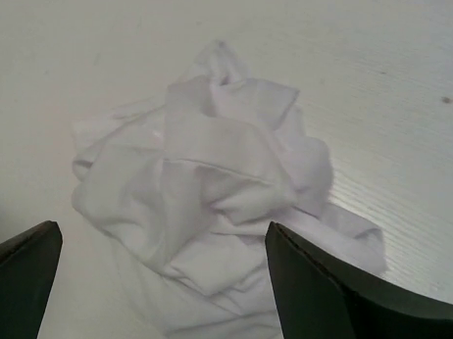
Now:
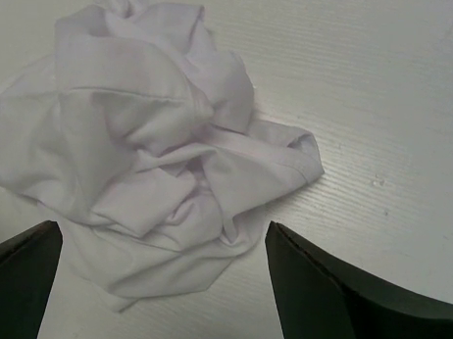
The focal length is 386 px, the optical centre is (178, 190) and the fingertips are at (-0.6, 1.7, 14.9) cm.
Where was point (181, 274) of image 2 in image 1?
[233, 334]
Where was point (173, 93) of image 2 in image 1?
[265, 175]
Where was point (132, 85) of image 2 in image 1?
[232, 164]
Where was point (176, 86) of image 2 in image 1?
[269, 170]
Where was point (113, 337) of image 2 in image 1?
out of view
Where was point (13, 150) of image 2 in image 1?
[106, 191]
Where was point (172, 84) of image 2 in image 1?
[265, 167]
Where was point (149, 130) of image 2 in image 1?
[235, 202]
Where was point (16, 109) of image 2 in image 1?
[117, 156]
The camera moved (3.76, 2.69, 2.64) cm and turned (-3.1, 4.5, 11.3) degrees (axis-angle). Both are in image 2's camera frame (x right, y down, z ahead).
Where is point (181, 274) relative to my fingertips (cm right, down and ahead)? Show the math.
Match in image 1: (233, 334)
Lens distortion: small
Corrected for the turn = (233, 334) rotated by (3.1, -4.5, -11.3) degrees = (226, 299)
Parallax in x = 226 - 181 = 45 px
Pixels from centre = 226 - 178 = 48 px
Depth = (focal length * move right - pixels from centre * move ahead) / parallax = (386 * 3.76 - 48 * 2.64) / 45 = (1451.36 - 126.72) / 45 = 1324.64 / 45 = 29.4 cm
Right of the camera = (x - centre x) * depth / focal length = (181 - 178) * 29.4 / 386 = 0.2 cm
Down from the camera = (y - centre y) * depth / focal length = (274 - 190) * 29.4 / 386 = 6.4 cm
Offset = (right, down, depth) - fingertips = (0.2, 6.4, 29.4) - (-0.6, 1.7, 14.9) = (0.8, 4.7, 14.5) cm
Would the fingertips close on that exact spot? no
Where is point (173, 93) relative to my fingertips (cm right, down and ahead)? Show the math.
Match in image 1: (265, 175)
Lens distortion: small
Corrected for the turn = (265, 175) rotated by (3.1, -4.5, -11.3) degrees = (228, 141)
Parallax in x = 228 - 173 = 55 px
Pixels from centre = 228 - 178 = 50 px
Depth = (focal length * move right - pixels from centre * move ahead) / parallax = (386 * 3.76 - 50 * 2.64) / 55 = (1451.36 - 132) / 55 = 1319.36 / 55 = 24.0 cm
Right of the camera = (x - centre x) * depth / focal length = (173 - 178) * 24.0 / 386 = -0.3 cm
Down from the camera = (y - centre y) * depth / focal length = (93 - 190) * 24.0 / 386 = -6.0 cm
Offset = (right, down, depth) - fingertips = (-0.3, -6.0, 24.0) - (-0.6, 1.7, 14.9) = (0.3, -7.7, 9.1) cm
Would the fingertips close on that exact spot? no
